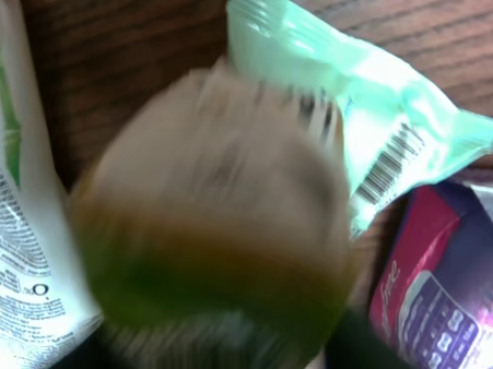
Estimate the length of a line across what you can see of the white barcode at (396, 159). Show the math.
True size ≈ 2.4 cm
Opposite edges: (369, 202), (415, 130)
Size in pixels = √((415 - 369)² + (202 - 130)²) = 85 px
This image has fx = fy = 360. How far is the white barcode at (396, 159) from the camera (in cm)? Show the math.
Distance = focal length · true size / size in pixels = 360 · 2.4 / 85 = 10.2 cm
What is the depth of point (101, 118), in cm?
12.6
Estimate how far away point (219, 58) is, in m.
0.116
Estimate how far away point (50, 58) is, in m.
0.116
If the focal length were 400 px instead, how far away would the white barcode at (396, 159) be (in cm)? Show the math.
Distance = focal length · true size / size in pixels = 400 · 2.4 / 85 = 11.3 cm
